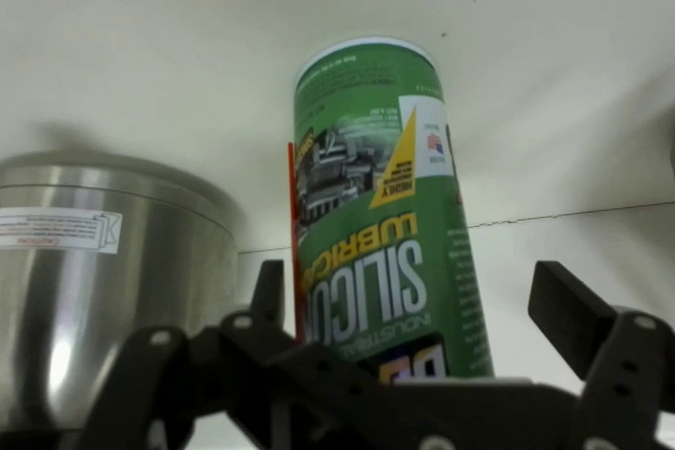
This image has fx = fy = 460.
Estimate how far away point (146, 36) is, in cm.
17.0
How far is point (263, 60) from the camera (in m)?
0.18
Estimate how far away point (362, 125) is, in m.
0.16
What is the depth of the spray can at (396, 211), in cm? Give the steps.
Real size ≈ 6.1 cm
Endpoints: (292, 229), (462, 201)
Size in pixels = √((462 − 292)² + (229 − 201)²) = 172 px
Depth = focal length × real size ÷ size in pixels = 460 × 6.1 ÷ 172 = 16.3 cm
